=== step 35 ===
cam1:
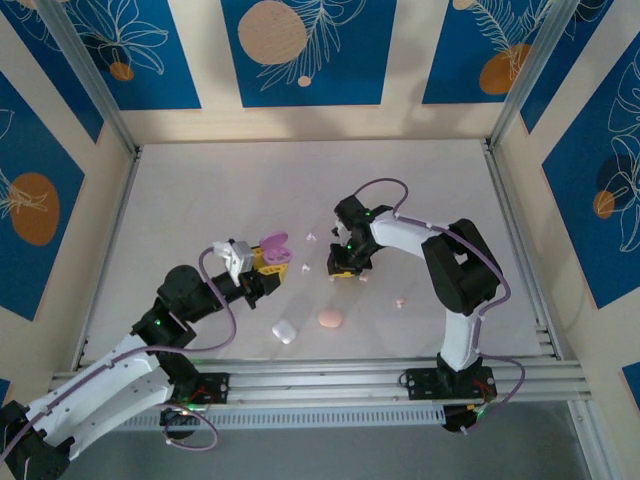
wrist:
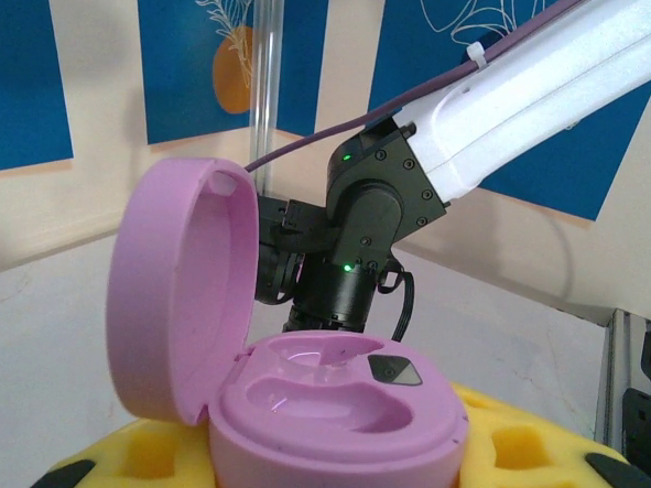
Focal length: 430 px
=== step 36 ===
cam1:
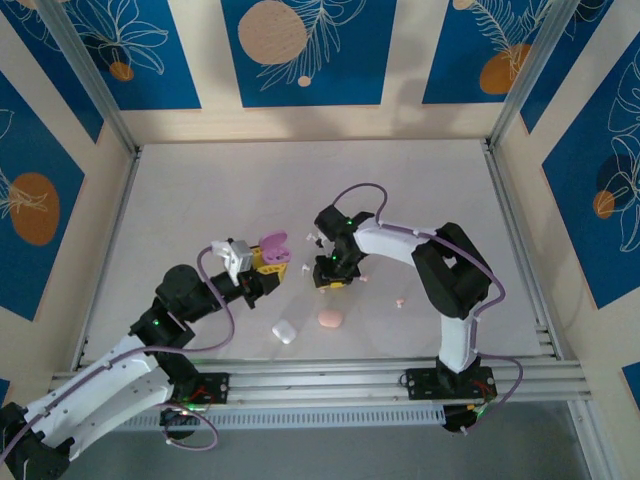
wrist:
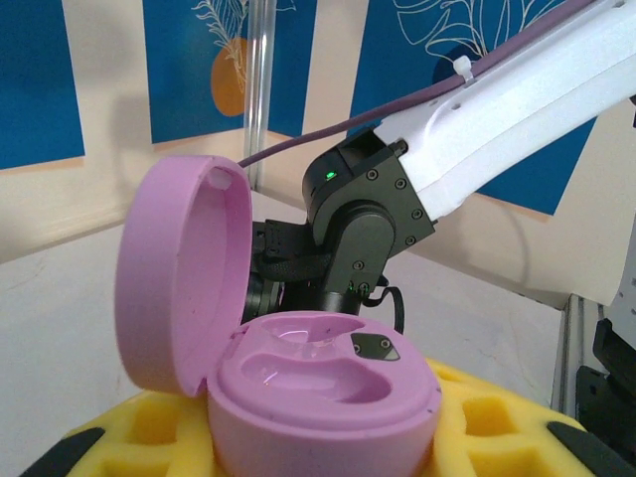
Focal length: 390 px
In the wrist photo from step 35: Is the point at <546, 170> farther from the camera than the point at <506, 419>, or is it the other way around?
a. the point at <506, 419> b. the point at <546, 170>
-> b
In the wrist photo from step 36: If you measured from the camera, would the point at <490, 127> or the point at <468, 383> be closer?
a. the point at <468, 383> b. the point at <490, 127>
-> a
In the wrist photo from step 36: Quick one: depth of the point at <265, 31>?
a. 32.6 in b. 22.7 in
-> a
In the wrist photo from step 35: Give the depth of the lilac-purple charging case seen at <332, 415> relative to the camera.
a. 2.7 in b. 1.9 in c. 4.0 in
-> a
